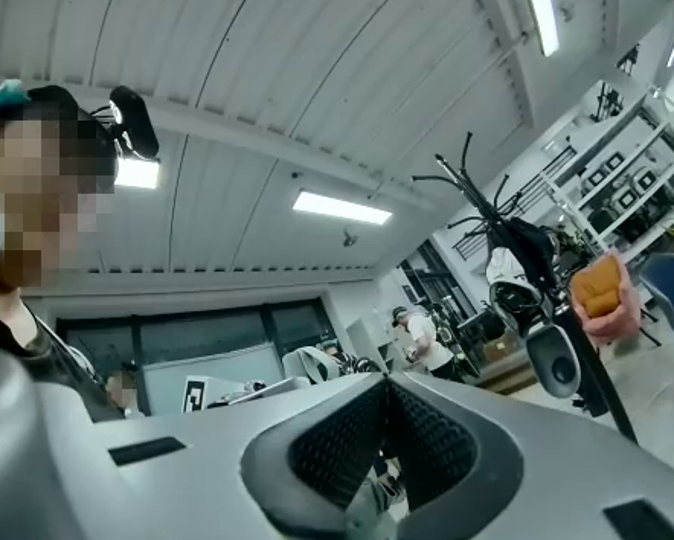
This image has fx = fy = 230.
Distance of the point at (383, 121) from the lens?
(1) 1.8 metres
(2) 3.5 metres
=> 1
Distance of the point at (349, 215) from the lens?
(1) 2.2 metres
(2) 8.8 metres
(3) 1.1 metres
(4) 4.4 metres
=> 1
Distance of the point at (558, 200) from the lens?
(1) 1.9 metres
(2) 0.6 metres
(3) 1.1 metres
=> 1
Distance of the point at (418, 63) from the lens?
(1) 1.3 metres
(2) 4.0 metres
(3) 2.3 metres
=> 1
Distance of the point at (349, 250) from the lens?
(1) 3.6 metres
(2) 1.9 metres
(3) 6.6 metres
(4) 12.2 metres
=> 1
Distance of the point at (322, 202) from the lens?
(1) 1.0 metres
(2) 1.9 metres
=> 2
